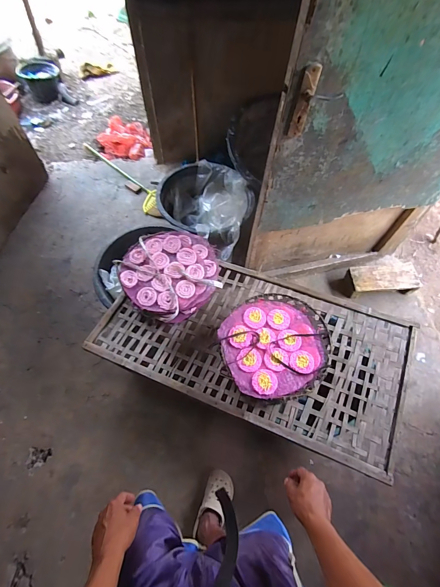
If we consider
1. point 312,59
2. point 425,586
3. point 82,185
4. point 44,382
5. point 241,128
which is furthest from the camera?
point 82,185

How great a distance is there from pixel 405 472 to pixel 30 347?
1.652 m

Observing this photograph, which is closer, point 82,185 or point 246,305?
point 246,305

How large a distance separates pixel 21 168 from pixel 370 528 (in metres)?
2.207

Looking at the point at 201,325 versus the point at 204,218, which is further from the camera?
the point at 204,218

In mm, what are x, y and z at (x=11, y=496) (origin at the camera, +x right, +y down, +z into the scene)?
(-767, 746, 1086)

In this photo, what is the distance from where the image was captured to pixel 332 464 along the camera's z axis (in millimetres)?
1145

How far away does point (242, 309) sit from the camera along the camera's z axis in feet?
3.476

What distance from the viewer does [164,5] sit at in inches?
46.31

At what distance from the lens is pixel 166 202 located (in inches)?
62.09

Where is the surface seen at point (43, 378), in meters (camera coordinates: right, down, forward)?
(-0.776, 0.373, 1.302)

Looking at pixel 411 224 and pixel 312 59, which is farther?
pixel 411 224

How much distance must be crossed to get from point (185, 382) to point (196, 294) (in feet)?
1.067

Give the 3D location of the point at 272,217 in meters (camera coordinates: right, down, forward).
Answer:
(0.187, -0.270, 1.058)

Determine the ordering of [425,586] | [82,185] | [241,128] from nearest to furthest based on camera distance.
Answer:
[425,586] → [241,128] → [82,185]

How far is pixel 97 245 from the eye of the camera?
1.607 metres

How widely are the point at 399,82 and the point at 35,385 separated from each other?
1.642m

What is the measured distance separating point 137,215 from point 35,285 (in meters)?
0.650

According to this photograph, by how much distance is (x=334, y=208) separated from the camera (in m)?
1.115

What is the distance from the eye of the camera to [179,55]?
4.313 feet

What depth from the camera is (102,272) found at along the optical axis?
1315 mm

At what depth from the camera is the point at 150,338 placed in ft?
3.834

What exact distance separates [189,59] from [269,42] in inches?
14.92
